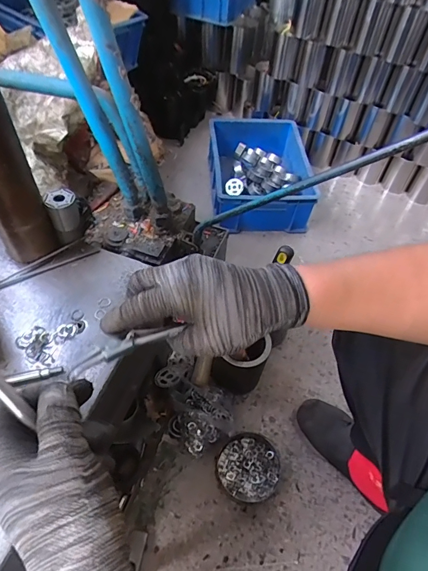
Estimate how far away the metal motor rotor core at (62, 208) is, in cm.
50.4
